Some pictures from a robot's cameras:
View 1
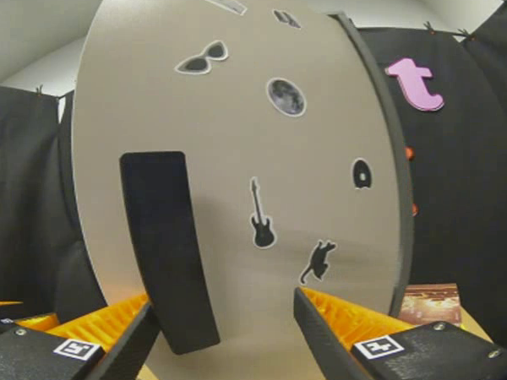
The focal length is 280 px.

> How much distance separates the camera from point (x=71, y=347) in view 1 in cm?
5.7
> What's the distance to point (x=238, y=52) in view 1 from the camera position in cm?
19.2
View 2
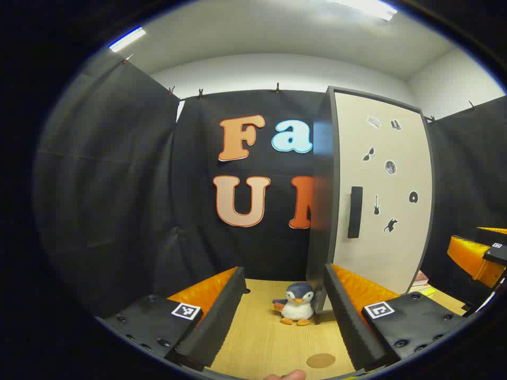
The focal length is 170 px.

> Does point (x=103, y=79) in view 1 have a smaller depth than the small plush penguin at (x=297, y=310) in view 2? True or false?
true
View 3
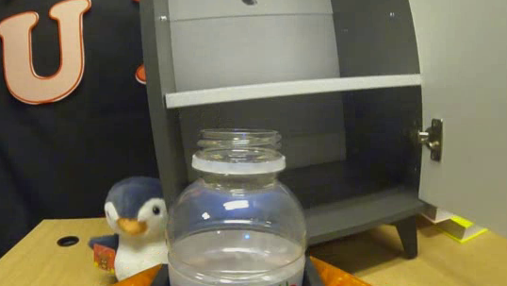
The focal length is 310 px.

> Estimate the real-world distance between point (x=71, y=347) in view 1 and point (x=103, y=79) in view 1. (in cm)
15.1
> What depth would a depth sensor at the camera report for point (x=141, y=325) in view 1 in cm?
9.5
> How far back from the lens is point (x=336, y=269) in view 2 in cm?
12.0
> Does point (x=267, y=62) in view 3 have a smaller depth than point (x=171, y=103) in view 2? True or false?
true
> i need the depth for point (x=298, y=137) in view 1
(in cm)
21.2
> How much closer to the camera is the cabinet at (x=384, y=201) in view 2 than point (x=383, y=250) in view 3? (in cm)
13.1
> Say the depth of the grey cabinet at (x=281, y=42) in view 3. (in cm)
59.2
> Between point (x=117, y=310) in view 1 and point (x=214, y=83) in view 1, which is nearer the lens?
point (x=117, y=310) in view 1
